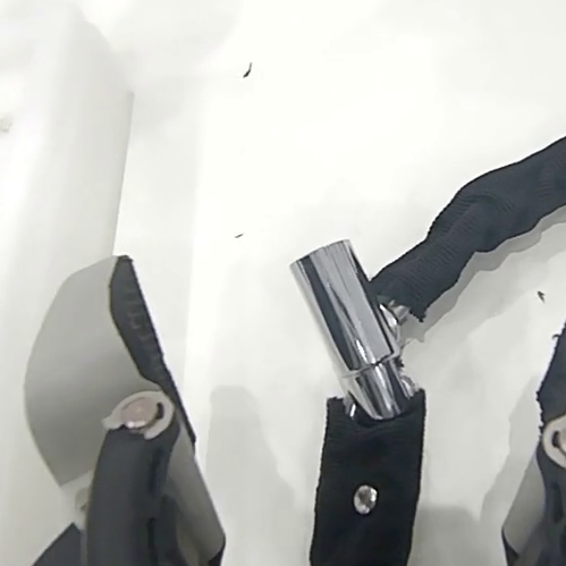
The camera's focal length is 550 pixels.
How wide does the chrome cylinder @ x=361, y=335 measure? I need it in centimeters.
2 centimeters

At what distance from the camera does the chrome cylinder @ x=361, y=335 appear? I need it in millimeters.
143 millimeters

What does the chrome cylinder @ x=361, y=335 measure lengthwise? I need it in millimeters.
49 millimeters

